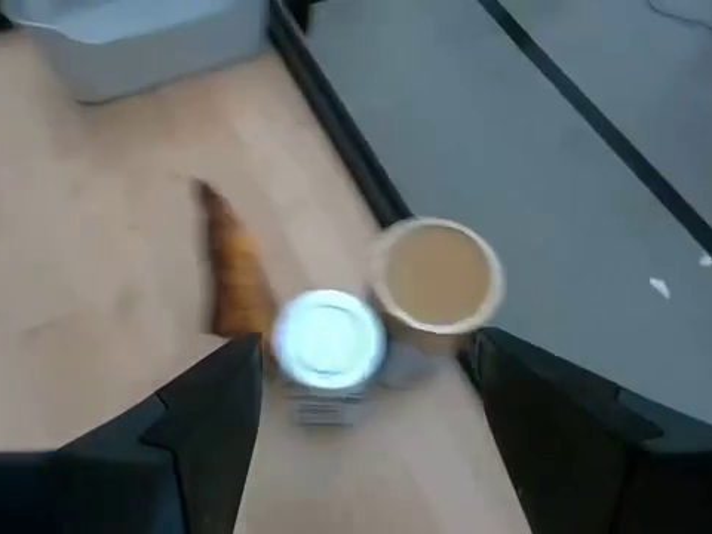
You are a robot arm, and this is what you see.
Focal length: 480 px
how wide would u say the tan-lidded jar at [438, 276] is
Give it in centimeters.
Approximately 5.7 centimeters
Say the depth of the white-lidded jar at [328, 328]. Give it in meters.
Approximately 0.207 meters
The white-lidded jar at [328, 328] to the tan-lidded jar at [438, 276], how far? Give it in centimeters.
Approximately 5.5 centimeters
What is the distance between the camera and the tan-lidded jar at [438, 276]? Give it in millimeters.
Approximately 216 millimeters
